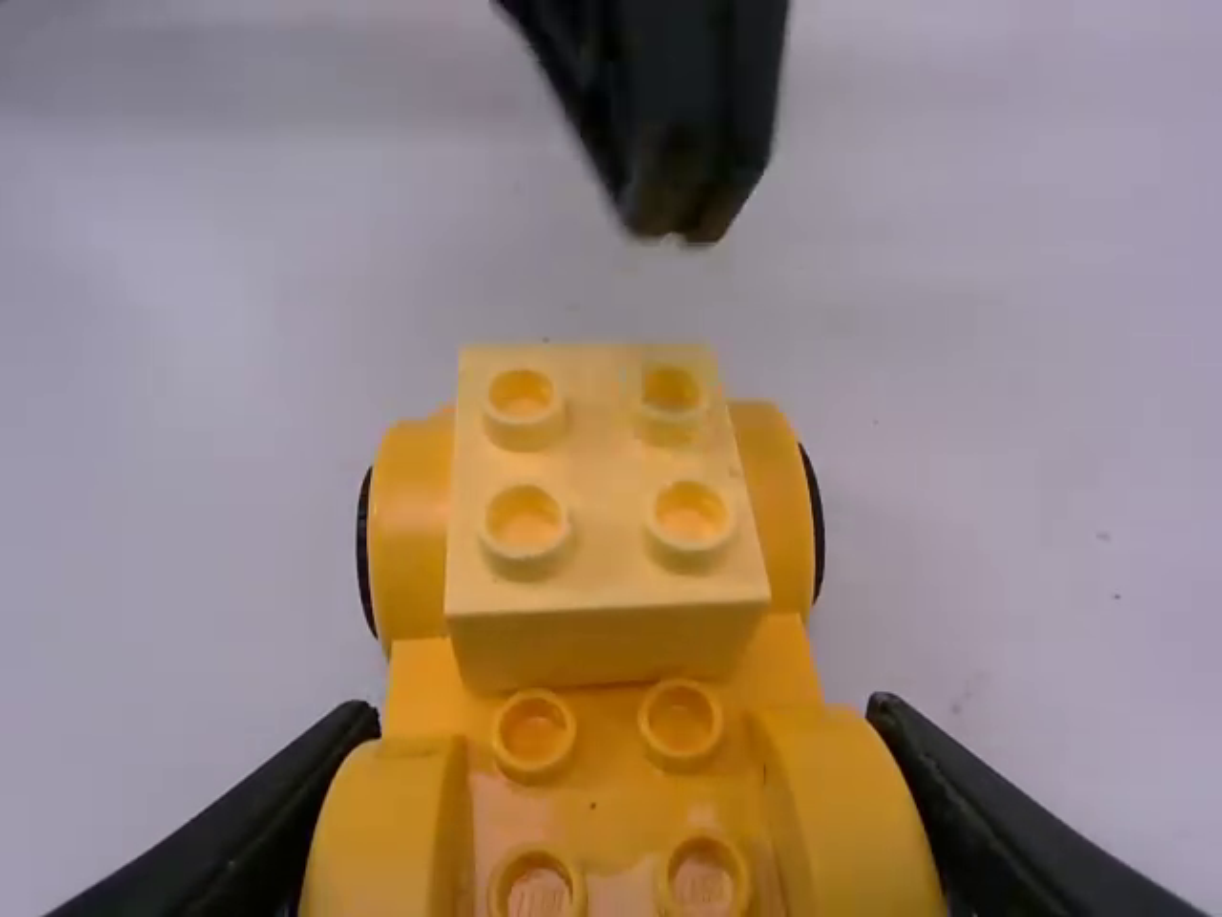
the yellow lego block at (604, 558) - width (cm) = 3
